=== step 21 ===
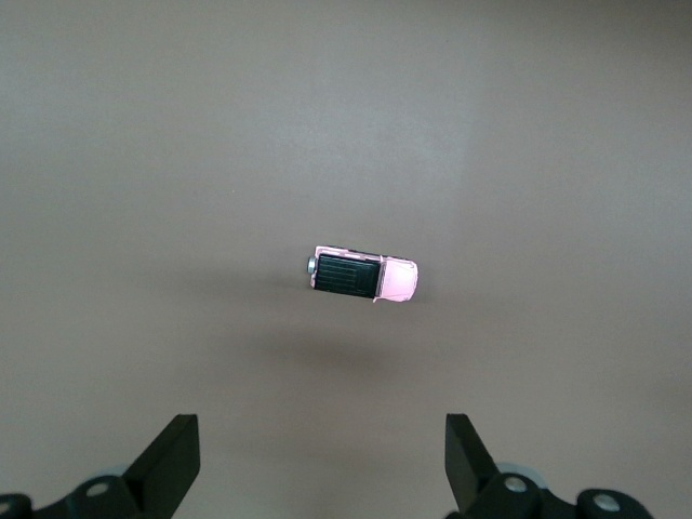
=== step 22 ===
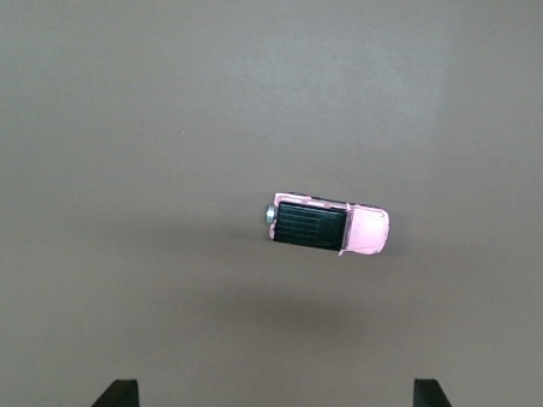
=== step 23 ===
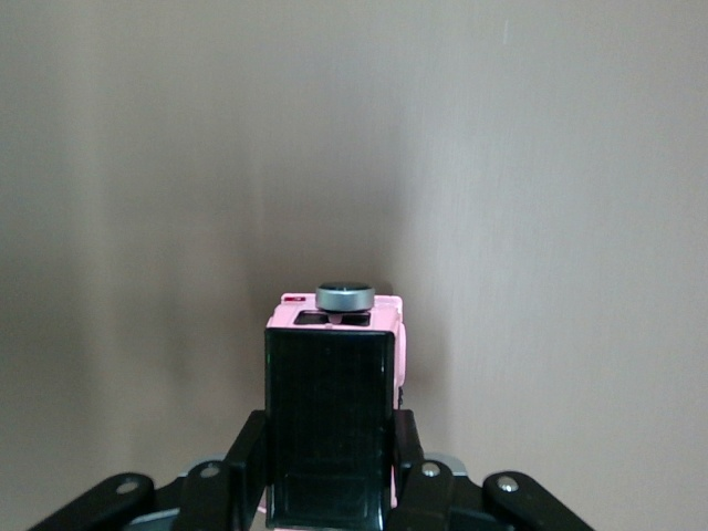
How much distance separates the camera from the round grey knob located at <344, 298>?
The depth of the round grey knob located at <344, 298> is 14.1 centimeters.

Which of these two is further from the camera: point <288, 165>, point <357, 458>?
In this photo, of point <288, 165> and point <357, 458>, the more distant one is point <288, 165>.

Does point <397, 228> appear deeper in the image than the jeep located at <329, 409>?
yes

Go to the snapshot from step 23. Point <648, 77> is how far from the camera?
In camera coordinates, point <648, 77> has a depth of 15.9 centimeters.

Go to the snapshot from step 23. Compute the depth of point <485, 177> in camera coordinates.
Along the camera's viewing axis, point <485, 177> is 16.5 centimeters out.

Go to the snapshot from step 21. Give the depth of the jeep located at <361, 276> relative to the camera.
The distance from the camera to the jeep located at <361, 276> is 47.4 centimeters.

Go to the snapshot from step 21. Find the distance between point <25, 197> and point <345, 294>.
distance from point <25, 197> to point <345, 294> is roughly 40.2 centimeters

